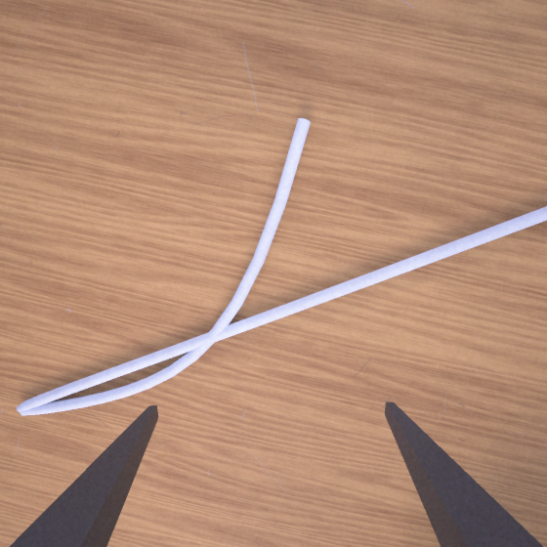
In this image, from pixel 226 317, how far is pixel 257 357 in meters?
0.033

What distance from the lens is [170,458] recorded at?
220mm

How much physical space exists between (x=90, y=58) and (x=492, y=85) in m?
0.204

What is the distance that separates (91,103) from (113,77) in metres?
0.018

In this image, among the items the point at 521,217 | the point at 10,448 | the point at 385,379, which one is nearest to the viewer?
the point at 521,217

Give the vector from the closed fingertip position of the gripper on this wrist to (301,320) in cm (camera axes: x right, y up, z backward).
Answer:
(1.7, 2.3, -7.0)

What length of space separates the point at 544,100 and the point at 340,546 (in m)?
0.291

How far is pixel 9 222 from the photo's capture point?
0.636ft

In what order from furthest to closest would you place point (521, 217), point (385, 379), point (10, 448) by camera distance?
1. point (10, 448)
2. point (385, 379)
3. point (521, 217)

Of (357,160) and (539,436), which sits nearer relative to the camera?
(357,160)

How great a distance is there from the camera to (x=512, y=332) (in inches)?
7.37

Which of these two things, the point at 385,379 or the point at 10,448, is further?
the point at 10,448

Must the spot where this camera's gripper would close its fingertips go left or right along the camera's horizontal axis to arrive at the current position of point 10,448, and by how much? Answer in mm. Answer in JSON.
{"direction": "left", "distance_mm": 180}

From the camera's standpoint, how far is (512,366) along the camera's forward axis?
191mm

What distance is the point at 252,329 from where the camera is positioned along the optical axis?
0.197 metres

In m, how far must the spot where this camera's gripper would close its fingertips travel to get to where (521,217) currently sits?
0.157

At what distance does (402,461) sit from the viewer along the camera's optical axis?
20.9 cm

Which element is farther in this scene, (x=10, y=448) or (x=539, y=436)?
(x=10, y=448)

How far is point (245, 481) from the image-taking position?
220mm

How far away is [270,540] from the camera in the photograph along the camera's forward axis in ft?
0.749

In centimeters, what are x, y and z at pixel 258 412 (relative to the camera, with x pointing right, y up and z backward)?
(-1.0, -8.8, -20.9)

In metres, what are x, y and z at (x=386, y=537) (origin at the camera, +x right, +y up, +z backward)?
(0.075, -0.177, -0.221)

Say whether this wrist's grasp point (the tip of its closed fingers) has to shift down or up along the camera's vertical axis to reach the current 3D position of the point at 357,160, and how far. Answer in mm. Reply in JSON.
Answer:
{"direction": "up", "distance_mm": 110}

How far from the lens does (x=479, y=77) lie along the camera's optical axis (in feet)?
0.533

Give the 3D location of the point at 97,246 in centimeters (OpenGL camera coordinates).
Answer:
(-10.3, 1.6, -19.3)

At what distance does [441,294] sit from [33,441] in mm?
280

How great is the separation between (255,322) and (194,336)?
0.132ft
